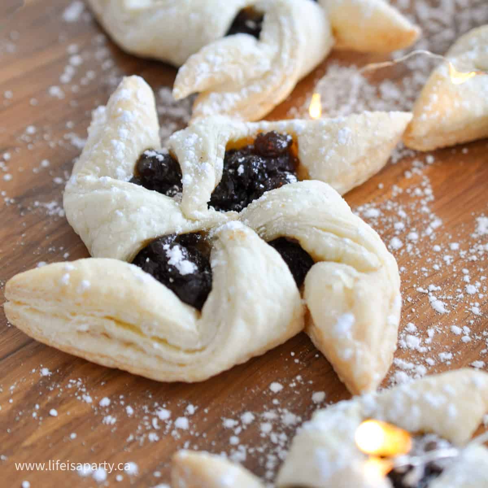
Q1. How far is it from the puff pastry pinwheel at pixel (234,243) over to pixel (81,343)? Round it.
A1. ~0.04 m

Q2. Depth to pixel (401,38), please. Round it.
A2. ~0.30 m

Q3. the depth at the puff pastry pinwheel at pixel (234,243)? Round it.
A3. ~0.22 m

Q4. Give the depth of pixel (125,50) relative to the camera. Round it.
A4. ~0.31 m

